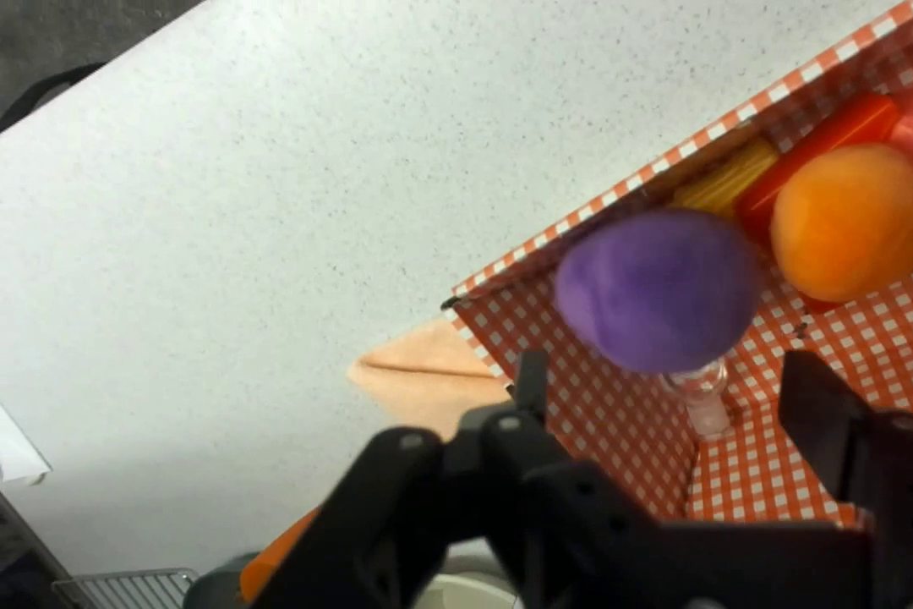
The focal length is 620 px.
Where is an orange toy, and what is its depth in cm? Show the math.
Location: (849, 222)
Edge pixels: (820, 154), (880, 286)
Size in pixels = √((880 - 820)² + (286 - 154)²) = 145 px
Physical size ≈ 5.1 cm
Distance from the camera = focal length × physical size / size in pixels = 620 × 5.1 / 145 = 21.8 cm
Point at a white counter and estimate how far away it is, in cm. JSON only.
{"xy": [254, 186], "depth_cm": 38.9}
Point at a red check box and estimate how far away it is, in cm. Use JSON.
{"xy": [625, 427], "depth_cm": 31.3}
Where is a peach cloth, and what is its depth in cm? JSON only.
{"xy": [427, 368], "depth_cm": 39.9}
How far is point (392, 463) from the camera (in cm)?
10.8
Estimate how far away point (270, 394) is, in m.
0.473
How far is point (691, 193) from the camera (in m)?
0.287
